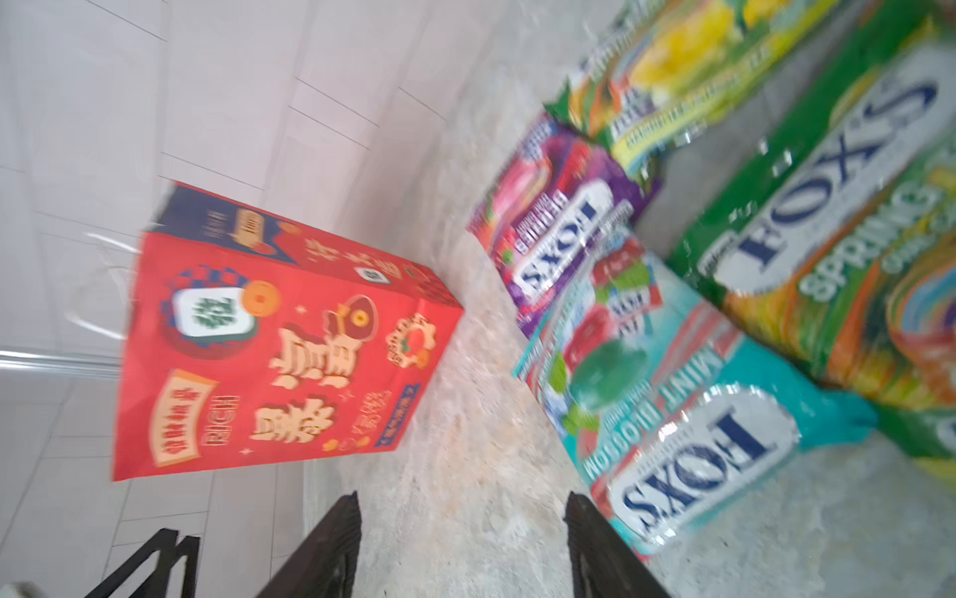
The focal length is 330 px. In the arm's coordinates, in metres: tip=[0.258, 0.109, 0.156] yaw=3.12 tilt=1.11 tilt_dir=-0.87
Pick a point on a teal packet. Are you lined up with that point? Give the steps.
Teal packet: at (672, 430)
Spot straight below the gripper: (647, 472)
Offset right in the picture: about 0.014 m
Offset up in the picture: about 0.018 m
Picture right, in the arm's axes = (cos(yaw), sin(yaw)) = (cos(3.12), sin(3.12)) = (-1.000, 0.022)
Picture up, in the arm's axes = (-sin(yaw), cos(yaw)) = (-0.022, -1.000)
Move = offset right * picture right + offset up * picture up = 0.014 * (-1.000, 0.022) + 0.018 * (-0.022, -1.000) = (-0.014, -0.018) m
Target = tip + move = (0.258, 0.109) + (-0.014, -0.018) = (0.244, 0.091) m
Distance to move = sqrt((-0.014)^2 + (-0.018)^2) = 0.023 m
Lined up (within 0.02 m)? 0.023 >= 0.02, so no
